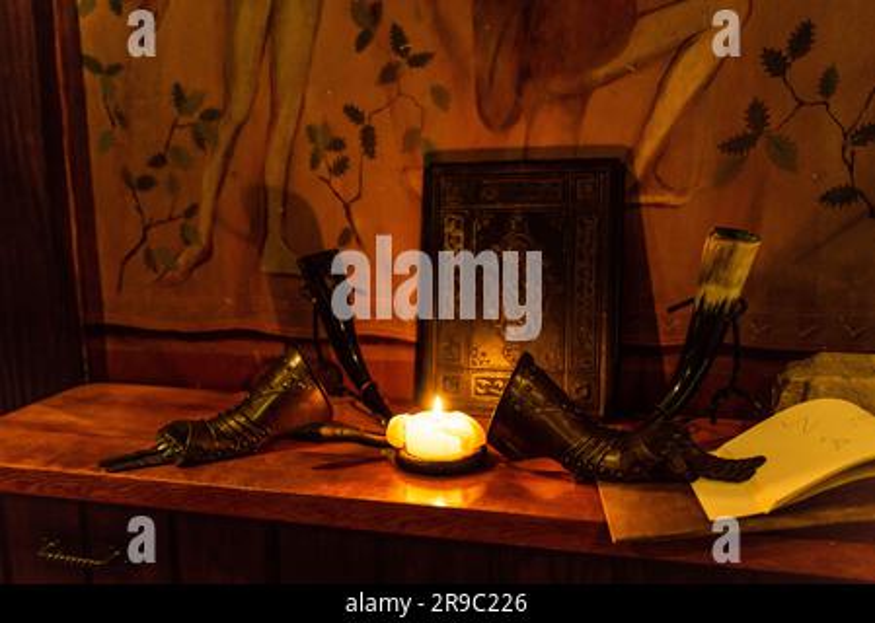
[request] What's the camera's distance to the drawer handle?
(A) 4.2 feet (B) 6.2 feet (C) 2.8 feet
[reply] (A) 4.2 feet
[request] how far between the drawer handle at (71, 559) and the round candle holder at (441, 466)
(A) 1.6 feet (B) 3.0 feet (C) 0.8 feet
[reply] (A) 1.6 feet
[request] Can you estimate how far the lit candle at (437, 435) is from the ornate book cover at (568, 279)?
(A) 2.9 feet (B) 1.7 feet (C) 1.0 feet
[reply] (C) 1.0 feet
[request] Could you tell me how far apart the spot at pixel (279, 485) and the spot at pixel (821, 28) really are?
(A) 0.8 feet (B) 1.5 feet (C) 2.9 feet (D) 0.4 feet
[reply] (C) 2.9 feet
